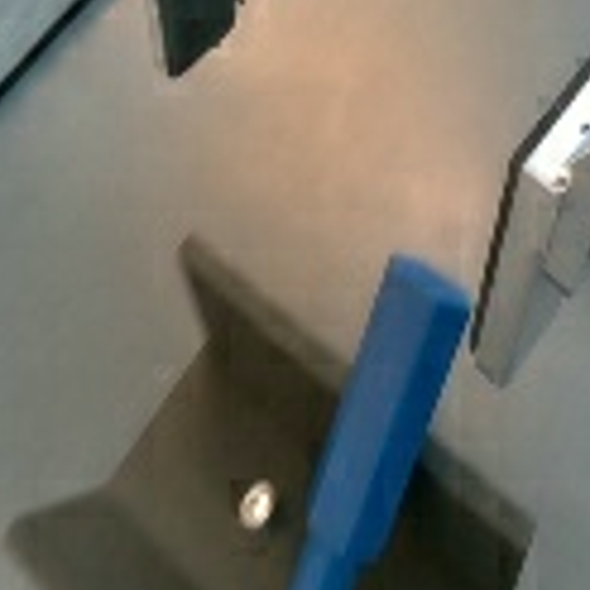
Who is nearer to the camera, the spot at pixel x=74, y=568 or the spot at pixel x=136, y=16? Tell me briefly.
Answer: Going with the spot at pixel x=74, y=568.
Who is nearer to the camera, the spot at pixel x=501, y=175 or the spot at pixel x=491, y=448? Tell me briefly.
Answer: Going with the spot at pixel x=491, y=448.
Who is nearer to the camera, the spot at pixel x=40, y=486 or the spot at pixel x=309, y=79? Tell me briefly.
Answer: Going with the spot at pixel x=40, y=486.
What's the range from the camera to the spot at pixel x=223, y=290? Tell me briefly.
Answer: Looks like 22.4 cm.
Judging from the image, how far is the spot at pixel x=223, y=290 from the spot at pixel x=136, y=16? Tell me briefly.
Answer: I'd say 16.9 cm.
